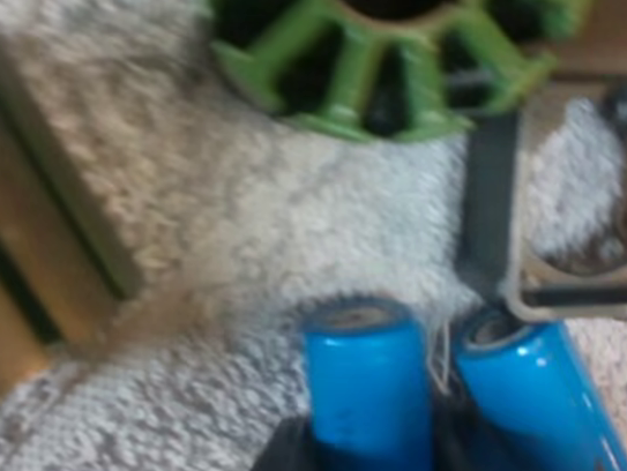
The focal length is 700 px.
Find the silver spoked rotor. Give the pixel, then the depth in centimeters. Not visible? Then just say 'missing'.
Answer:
missing
Depth of the green ribbed rotor near [400, 44] from the viewer, in centimeters? No need to be exact. Not visible? Then just say 'missing'.
Answer:
7 cm.
